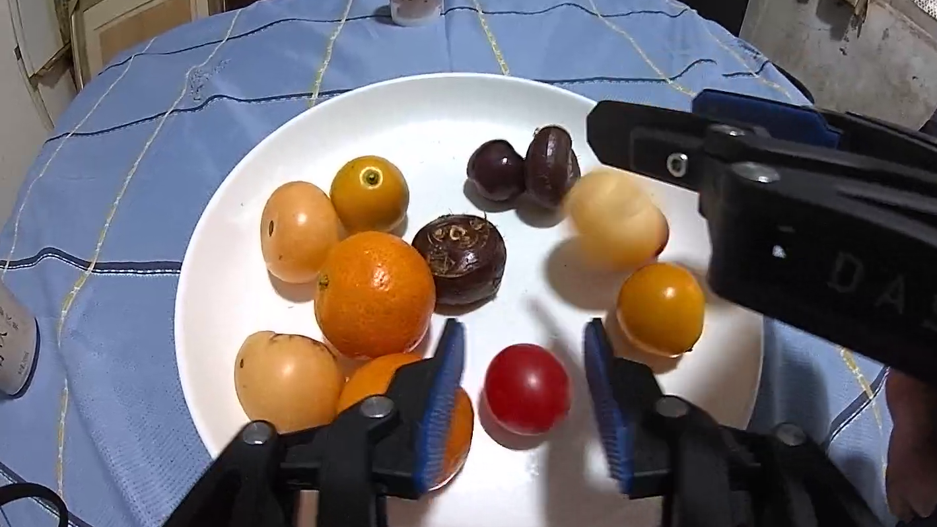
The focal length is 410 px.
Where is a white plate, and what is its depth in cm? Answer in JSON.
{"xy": [537, 518], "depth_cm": 11.5}
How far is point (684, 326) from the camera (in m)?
0.146
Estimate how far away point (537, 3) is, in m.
0.441
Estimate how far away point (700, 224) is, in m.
0.196
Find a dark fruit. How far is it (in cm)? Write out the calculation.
Pixel: (463, 250)
Endpoints: (445, 215), (483, 299)
Apparent size = sqrt((483 - 445)^2 + (299 - 215)^2) = 92 px
Real size ≈ 3.9 cm
Distance from the camera = focal length * real size / apparent size = 410 * 3.9 / 92 = 17.4 cm
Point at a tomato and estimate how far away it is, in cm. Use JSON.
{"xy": [526, 384], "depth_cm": 12.4}
